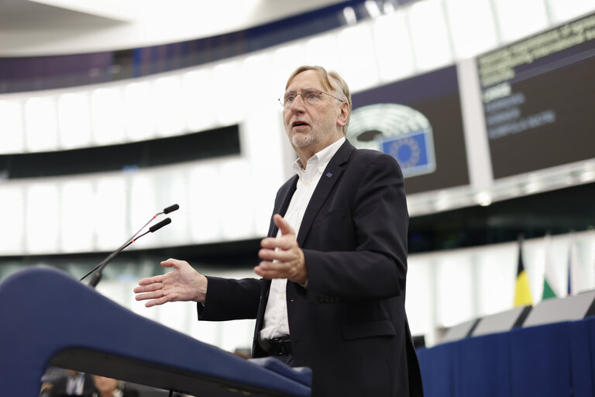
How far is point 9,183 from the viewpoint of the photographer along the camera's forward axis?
53.2 ft

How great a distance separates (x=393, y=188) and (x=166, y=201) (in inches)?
554

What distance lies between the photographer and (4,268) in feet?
49.6

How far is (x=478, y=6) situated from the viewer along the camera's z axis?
35.6ft

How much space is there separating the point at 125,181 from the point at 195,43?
4.43 meters

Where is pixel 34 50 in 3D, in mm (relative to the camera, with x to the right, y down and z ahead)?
(-7818, -4410, 17828)

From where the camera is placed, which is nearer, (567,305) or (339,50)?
(567,305)

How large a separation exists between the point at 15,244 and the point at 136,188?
11.7 feet

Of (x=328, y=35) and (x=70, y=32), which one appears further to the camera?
(x=70, y=32)

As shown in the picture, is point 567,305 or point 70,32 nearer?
point 567,305

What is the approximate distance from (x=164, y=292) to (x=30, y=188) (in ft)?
52.1

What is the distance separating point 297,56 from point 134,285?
6.77 m

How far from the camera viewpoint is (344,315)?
1548 mm

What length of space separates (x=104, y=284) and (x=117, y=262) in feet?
2.02

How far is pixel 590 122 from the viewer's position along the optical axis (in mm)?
8234

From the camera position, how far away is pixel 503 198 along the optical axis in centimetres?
1020

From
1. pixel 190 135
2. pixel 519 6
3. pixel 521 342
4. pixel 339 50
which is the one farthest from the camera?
pixel 190 135

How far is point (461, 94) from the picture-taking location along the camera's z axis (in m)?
10.3

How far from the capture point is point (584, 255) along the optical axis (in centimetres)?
977

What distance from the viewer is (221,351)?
115 centimetres

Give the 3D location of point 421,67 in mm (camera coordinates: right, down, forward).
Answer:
(2382, -2516, 11562)

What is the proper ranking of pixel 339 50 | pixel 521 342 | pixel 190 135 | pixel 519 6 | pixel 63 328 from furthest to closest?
pixel 190 135, pixel 339 50, pixel 519 6, pixel 521 342, pixel 63 328

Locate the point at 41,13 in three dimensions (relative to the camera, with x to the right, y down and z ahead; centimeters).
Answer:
(-744, -537, 1742)
